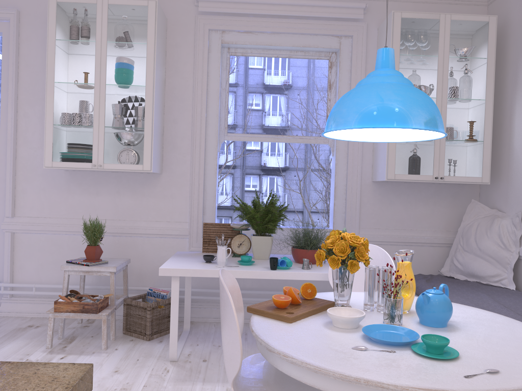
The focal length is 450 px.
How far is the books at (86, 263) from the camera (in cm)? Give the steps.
Endpoints: (67, 260), (105, 263)
Physical size ≈ 28.3 cm
Size in pixels = √((105 − 67)² + (263 − 260)²) = 38 px
Depth = focal length × physical size ÷ size in pixels = 450 × 28.3 ÷ 38 = 335.1 cm
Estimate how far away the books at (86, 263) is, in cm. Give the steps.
Endpoints: (65, 262), (107, 263)
Physical size ≈ 31.2 cm
Size in pixels = √((107 − 65)² + (263 − 262)²) = 42 px
Depth = focal length × physical size ÷ size in pixels = 450 × 31.2 ÷ 42 = 334.3 cm
